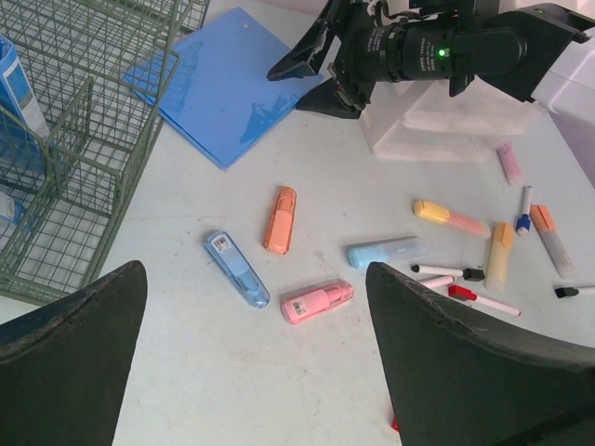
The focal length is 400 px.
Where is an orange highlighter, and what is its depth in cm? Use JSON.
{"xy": [281, 222], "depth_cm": 42.6}
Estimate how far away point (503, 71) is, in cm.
32.1
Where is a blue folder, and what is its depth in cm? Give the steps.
Position in the image: (224, 106)
Edges: (180, 41), (273, 125)
Apparent size = √((273 − 180)² + (125 − 41)²) = 125 px
Actual size ≈ 16.1 cm
Depth = focal length × actual size ÷ apparent size = 400 × 16.1 ÷ 125 = 51.5 cm
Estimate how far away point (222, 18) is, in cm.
55.0
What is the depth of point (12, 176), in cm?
36.3
